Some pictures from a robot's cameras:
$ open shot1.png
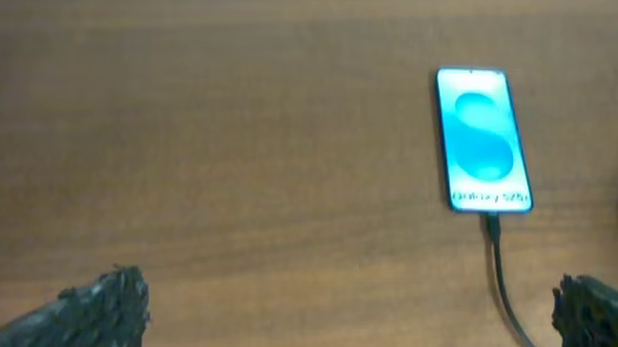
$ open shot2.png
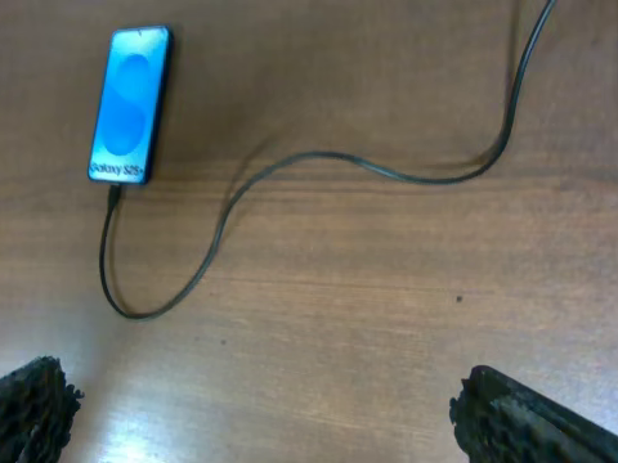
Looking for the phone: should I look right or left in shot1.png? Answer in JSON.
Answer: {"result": "right"}
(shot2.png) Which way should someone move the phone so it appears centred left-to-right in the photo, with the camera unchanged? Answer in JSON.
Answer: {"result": "right"}
